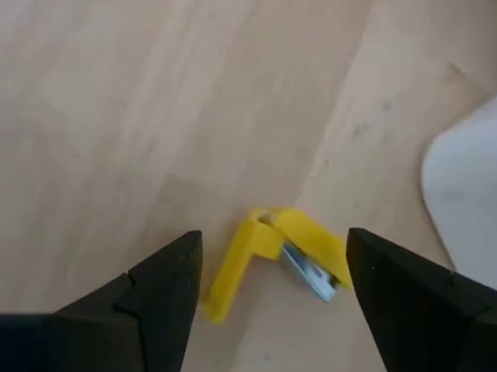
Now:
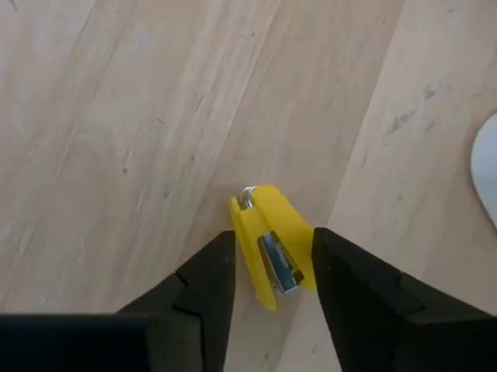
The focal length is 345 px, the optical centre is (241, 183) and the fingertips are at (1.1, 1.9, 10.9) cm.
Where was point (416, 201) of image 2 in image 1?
[372, 209]
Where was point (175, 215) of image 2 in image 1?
[129, 207]
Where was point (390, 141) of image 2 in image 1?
[350, 148]
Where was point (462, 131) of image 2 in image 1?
[413, 145]
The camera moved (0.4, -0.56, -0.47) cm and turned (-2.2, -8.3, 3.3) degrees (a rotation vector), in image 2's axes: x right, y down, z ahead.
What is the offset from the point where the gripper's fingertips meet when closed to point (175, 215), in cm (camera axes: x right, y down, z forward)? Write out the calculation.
In image 1: (129, 207)
Lens distortion: small
Corrected for the turn = (129, 207) rotated by (2.2, 8.3, -3.3) degrees = (183, 198)
Shift in y = 198 − 215 = -17 px
Pixels from centre = 198 − 183 = 15 px
Depth = (focal length × move down − pixels from centre × move ahead) / shift = (345 × (-0.56) − 15 × (-0.47)) / (-17) = (-193.2 − (-7.05)) / (-17) = -186.15 / (-17) = 11.0 cm
Right of the camera = (x − centre x) × depth / focal length = (175 − 241) × 11.0 / 345 = -2.1 cm
Down from the camera = (y − centre y) × depth / focal length = (215 − 183) × 11.0 / 345 = 1.0 cm
Offset = (right, down, depth) − fingertips = (-2.1, 1.0, 11.0) − (1.1, 1.9, 10.9) = (-3.2, -0.9, 0.1) cm
Between the fingers? maybe
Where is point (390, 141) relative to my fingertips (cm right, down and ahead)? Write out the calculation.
In image 1: (350, 148)
Lens distortion: small
Corrected for the turn = (350, 148) rotated by (2.2, 8.3, -3.3) degrees = (406, 124)
Shift in y = 124 − 141 = -17 px
Pixels from centre = 124 − 183 = -59 px
Depth = (focal length × move down − pixels from centre × move ahead) / shift = (345 × (-0.56) − (-59) × (-0.47)) / (-17) = (-193.2 − 27.73) / (-17) = -220.93 / (-17) = 13.0 cm
Right of the camera = (x − centre x) × depth / focal length = (390 − 241) × 13.0 / 345 = 5.6 cm
Down from the camera = (y − centre y) × depth / focal length = (141 − 183) × 13.0 / 345 = -1.6 cm
Offset = (right, down, depth) − fingertips = (5.6, -1.6, 13.0) − (1.1, 1.9, 10.9) = (4.5, -3.5, 2.1) cm
Between the fingers? no
